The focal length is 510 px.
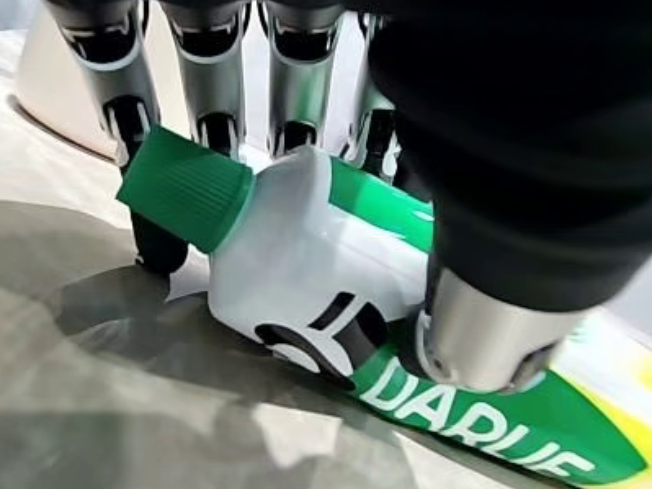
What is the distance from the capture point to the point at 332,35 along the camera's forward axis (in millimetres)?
123

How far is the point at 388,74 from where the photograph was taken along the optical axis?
0.203ft

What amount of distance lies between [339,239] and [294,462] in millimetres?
50

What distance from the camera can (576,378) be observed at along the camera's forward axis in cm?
13.7

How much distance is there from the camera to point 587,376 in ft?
0.454

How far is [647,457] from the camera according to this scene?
142 millimetres

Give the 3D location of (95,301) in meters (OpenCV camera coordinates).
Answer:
(-0.059, 0.015, 0.126)

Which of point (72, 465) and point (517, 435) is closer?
point (72, 465)

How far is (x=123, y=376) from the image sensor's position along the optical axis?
10.9 centimetres

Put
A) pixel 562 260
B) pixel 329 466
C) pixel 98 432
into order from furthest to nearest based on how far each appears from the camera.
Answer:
1. pixel 329 466
2. pixel 98 432
3. pixel 562 260

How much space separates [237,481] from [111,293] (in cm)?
6.0

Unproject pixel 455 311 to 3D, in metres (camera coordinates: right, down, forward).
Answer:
(0.022, 0.011, 0.091)

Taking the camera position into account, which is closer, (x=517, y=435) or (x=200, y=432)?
(x=200, y=432)

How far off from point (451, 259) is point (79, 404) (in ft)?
0.245

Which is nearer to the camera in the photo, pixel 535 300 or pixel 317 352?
pixel 535 300

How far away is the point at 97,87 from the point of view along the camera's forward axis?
0.401 ft

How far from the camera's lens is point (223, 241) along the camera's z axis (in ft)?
0.406

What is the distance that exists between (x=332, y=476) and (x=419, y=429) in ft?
0.117

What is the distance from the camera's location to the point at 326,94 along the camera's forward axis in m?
0.134

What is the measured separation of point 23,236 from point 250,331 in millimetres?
68

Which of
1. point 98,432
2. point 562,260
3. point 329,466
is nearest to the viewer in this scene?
point 562,260

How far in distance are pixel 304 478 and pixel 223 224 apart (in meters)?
0.060

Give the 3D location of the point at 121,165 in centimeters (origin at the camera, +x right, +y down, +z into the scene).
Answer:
(-5.9, -2.2, 14.0)
